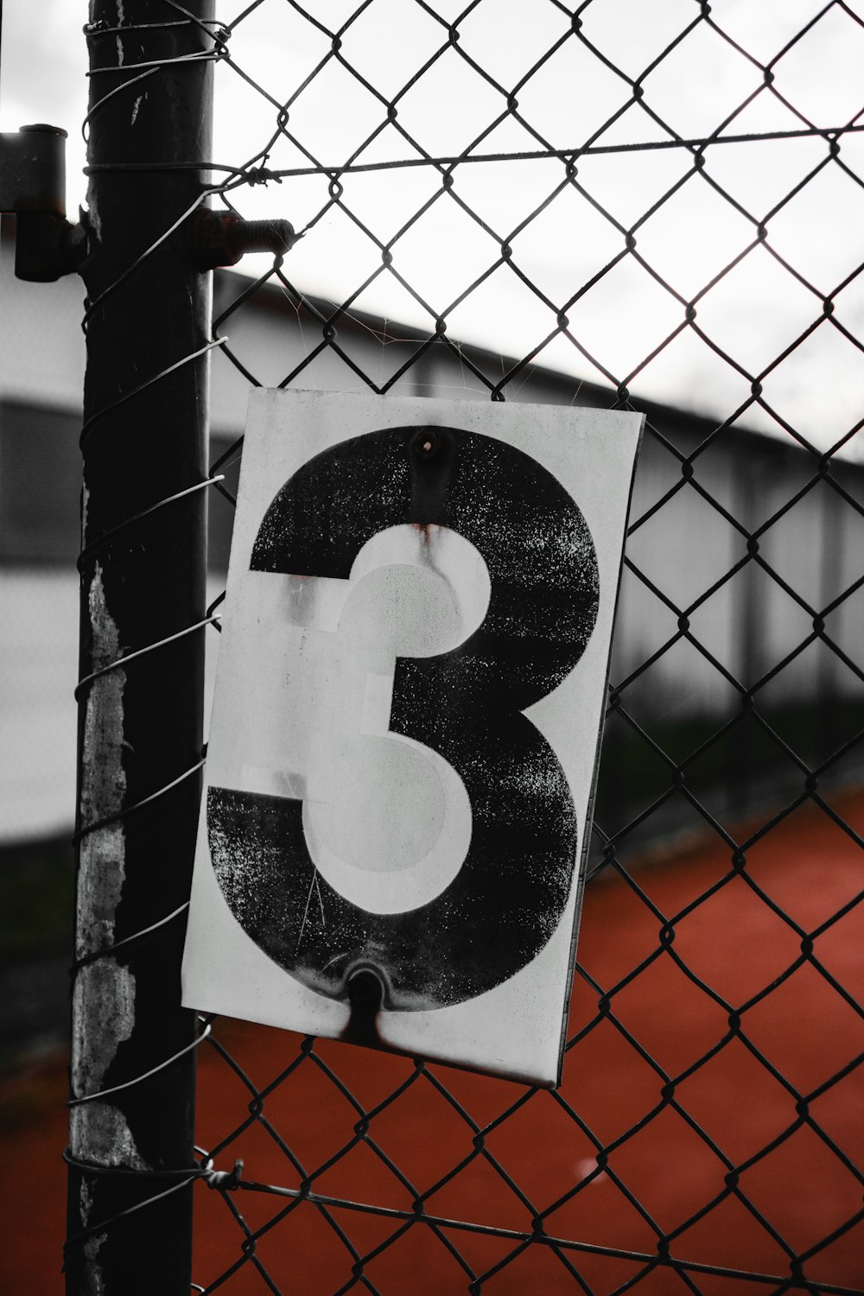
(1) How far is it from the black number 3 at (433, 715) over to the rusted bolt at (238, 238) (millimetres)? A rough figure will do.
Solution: 265
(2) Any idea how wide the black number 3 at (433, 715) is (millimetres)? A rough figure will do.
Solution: 185
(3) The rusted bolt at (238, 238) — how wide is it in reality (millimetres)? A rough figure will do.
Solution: 26
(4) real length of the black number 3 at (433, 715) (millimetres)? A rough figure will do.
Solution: 289
